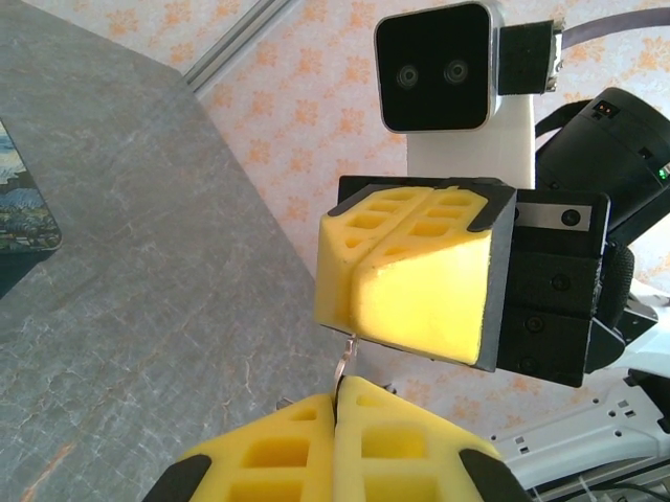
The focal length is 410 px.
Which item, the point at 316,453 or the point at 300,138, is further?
the point at 300,138

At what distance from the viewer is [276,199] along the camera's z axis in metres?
0.837

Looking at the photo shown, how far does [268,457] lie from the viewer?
7.3 cm

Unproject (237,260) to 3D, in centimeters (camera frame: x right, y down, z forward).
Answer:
(-13.4, 1.3, 59.4)

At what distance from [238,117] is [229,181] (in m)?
0.196

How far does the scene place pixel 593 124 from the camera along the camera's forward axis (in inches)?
7.75

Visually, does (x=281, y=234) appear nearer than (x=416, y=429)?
No

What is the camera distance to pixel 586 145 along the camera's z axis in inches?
7.71

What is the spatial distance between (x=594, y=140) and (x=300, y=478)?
20.6 cm

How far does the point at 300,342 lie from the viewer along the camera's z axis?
0.613 meters

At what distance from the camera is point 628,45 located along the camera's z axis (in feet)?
2.049

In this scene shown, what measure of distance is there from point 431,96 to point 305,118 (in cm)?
68.3

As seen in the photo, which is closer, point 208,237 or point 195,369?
point 195,369

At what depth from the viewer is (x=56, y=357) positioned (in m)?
0.307

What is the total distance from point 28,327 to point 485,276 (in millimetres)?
334

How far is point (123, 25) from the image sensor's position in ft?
2.119

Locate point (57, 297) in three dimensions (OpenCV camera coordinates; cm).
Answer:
(-22.4, 3.7, 33.4)
